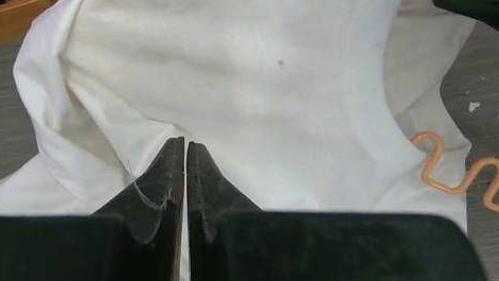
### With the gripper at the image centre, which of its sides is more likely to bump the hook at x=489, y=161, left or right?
right

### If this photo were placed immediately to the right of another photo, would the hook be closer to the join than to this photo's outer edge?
no

